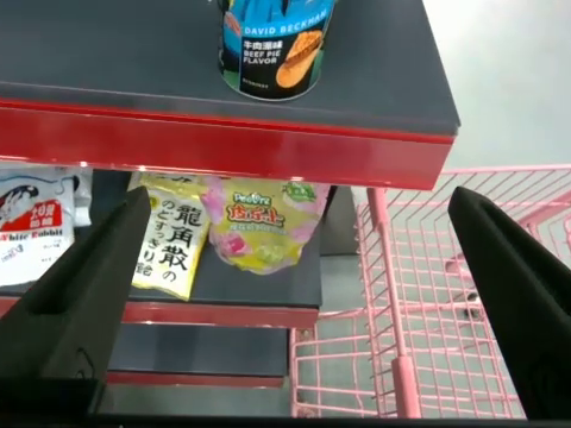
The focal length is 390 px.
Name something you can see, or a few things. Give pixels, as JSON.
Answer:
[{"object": "pink wire cart", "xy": [402, 378]}]

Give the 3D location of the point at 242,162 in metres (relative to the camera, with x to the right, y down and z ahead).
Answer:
(-0.028, -0.033, 0.250)

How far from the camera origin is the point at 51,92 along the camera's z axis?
21.9cm

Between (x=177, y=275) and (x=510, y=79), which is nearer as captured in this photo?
(x=177, y=275)

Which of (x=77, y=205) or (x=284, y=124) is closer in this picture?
(x=284, y=124)

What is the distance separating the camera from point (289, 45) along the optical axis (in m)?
0.21

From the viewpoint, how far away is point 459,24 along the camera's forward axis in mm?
1994

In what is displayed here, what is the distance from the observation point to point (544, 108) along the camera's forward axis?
1.80m

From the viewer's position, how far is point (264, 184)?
0.50 m

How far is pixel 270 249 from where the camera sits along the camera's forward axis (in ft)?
1.87

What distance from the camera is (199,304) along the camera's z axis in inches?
23.19

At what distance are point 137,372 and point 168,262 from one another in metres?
0.45

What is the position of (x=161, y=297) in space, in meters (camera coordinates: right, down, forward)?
(-0.186, 0.126, 0.579)

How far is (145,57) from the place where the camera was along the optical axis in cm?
24.3

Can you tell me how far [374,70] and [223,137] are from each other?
0.361 ft

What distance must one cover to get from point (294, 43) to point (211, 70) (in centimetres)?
6.4

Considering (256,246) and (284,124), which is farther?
(256,246)

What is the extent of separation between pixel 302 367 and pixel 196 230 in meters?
0.52
